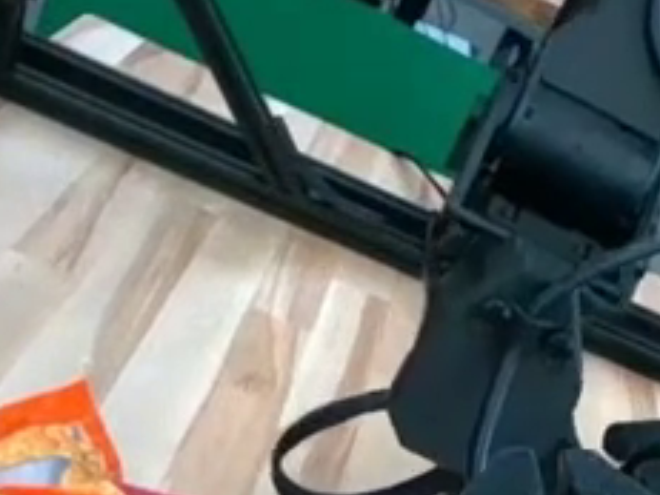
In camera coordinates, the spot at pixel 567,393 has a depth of 0.298 m.
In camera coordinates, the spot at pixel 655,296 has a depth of 0.821 m.
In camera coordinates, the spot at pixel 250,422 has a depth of 0.513 m.
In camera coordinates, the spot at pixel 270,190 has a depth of 0.702 m.
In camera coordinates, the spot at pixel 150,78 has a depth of 0.792 m.
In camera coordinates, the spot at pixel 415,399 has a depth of 0.303 m.
